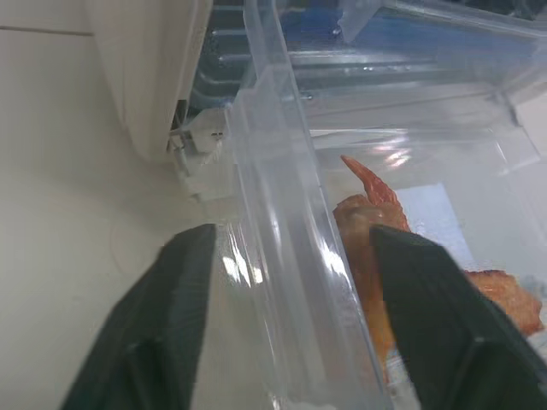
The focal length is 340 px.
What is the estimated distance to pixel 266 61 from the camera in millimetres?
96

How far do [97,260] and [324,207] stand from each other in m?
0.10

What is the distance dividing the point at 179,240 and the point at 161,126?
0.06 m

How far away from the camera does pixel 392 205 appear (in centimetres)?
13.3

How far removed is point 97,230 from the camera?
0.451 feet

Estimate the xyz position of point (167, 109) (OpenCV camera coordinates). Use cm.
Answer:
(-3.6, -3.3, 11.4)

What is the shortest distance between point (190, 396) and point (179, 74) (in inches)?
3.30

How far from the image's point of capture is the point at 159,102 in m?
0.11

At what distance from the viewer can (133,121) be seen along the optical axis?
5.34 inches

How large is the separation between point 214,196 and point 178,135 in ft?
0.10

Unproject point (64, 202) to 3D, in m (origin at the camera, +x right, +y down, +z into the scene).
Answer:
(-0.086, -0.001, 0.137)

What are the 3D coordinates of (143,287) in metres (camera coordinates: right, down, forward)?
(-0.027, 0.017, 0.070)

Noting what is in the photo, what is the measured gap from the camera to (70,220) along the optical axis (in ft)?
0.45

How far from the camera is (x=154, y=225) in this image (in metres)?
0.14

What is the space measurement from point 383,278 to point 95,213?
0.380ft

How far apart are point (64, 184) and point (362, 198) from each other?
0.401 feet

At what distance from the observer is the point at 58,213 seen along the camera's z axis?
0.444 ft

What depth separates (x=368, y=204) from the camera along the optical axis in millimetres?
129
